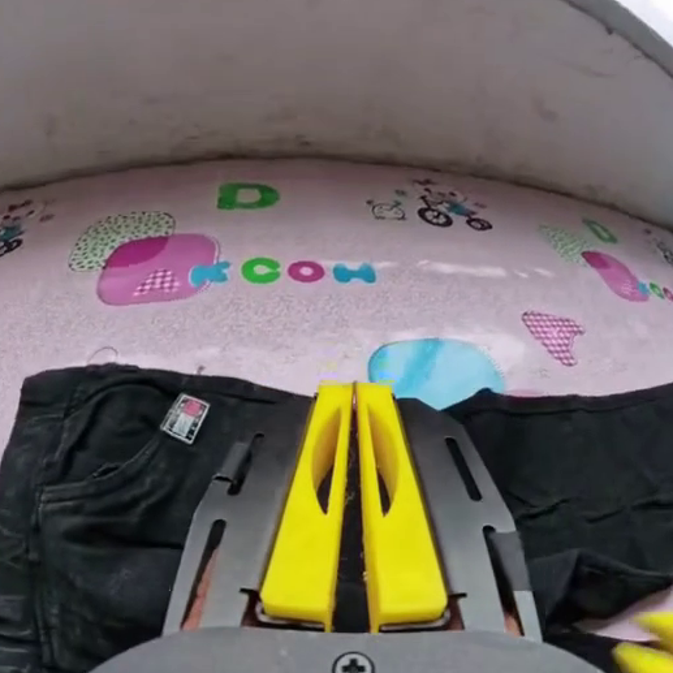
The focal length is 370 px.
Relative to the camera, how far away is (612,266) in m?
0.687

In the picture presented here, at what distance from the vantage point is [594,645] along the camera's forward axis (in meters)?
0.203

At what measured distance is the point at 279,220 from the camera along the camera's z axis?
1.911 ft

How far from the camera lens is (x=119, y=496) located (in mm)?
244

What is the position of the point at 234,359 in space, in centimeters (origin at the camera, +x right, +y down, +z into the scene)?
(-10.9, 2.3, 38.8)

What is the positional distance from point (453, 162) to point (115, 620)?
0.997m

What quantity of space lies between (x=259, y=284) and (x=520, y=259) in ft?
1.487

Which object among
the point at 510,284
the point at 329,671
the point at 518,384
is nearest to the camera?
the point at 329,671

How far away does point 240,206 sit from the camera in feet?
1.976

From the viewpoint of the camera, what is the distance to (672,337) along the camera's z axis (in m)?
0.556

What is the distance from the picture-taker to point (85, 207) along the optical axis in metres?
0.587

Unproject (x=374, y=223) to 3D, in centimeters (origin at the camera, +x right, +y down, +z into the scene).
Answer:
(6.2, -19.2, 61.1)

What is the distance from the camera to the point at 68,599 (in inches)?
7.23

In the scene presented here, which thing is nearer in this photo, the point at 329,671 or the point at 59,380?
the point at 329,671

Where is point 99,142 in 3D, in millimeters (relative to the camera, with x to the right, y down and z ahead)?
(-476, -412, 617)

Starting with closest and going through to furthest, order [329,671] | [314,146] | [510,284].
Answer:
[329,671]
[510,284]
[314,146]

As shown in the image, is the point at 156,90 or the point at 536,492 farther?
the point at 156,90

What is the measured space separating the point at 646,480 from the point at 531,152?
0.815 m

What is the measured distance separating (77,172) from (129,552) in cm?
78.3

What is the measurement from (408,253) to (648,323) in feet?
1.653

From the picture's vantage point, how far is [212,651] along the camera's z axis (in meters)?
0.042

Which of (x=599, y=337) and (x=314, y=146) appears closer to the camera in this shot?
(x=599, y=337)

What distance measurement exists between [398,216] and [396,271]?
6.58 inches
